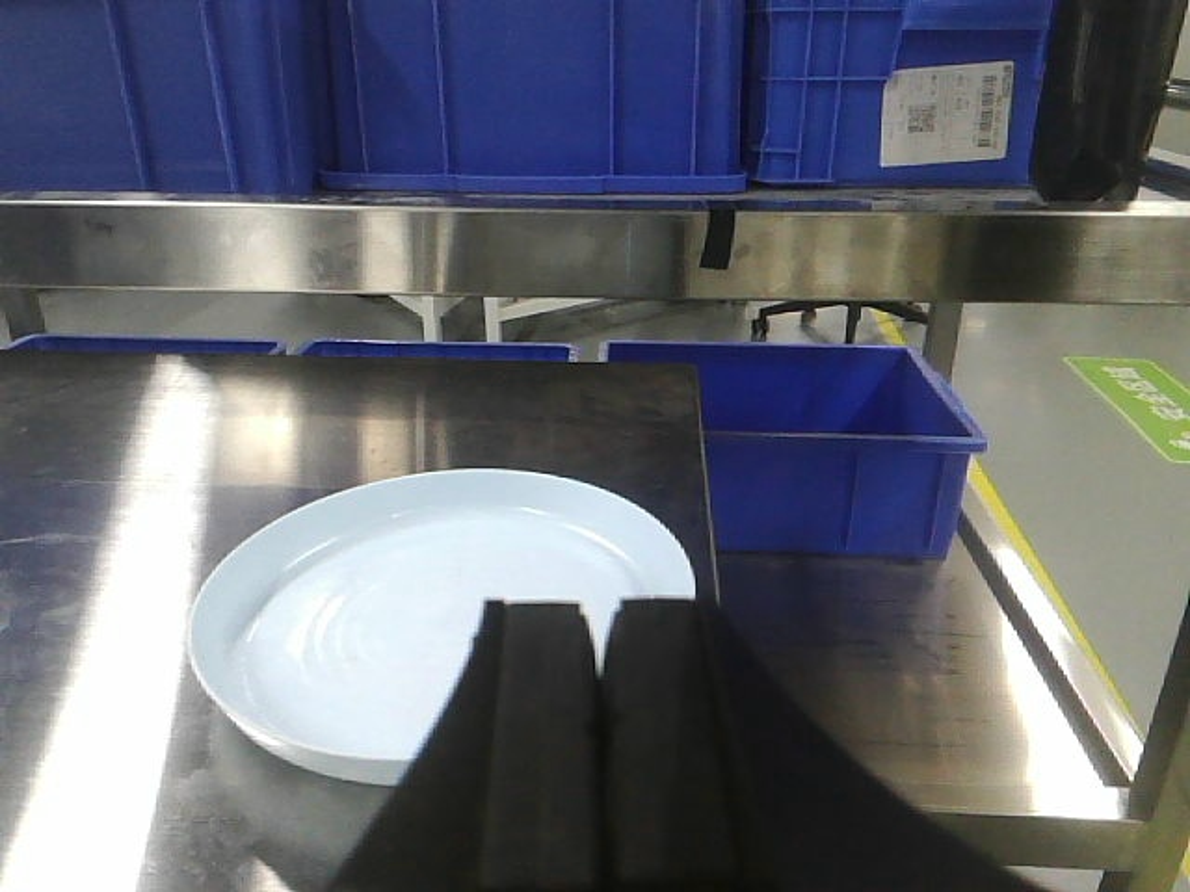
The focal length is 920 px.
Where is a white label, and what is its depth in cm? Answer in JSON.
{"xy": [945, 112], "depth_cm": 73.0}
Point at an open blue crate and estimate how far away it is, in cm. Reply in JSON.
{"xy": [837, 446], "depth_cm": 109.7}
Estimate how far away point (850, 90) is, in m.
0.725
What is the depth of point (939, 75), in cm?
72.0
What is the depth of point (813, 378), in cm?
141.9
